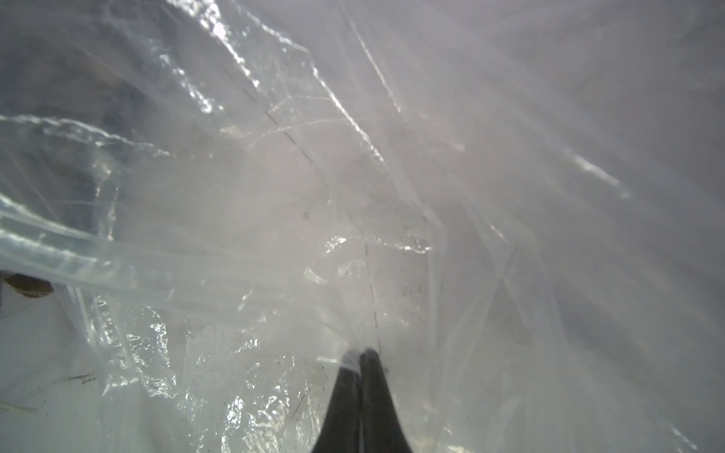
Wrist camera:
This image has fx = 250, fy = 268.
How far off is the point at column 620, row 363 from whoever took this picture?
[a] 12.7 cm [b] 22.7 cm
[a]
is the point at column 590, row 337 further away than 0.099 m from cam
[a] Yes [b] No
[a]
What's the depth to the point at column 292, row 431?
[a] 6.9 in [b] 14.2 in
[a]
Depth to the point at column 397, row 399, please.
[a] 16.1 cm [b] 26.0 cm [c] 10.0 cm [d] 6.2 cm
[a]
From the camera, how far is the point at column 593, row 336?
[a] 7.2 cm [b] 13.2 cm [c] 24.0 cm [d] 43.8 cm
[b]
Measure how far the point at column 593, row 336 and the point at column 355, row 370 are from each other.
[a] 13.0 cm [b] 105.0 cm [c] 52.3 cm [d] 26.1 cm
[a]
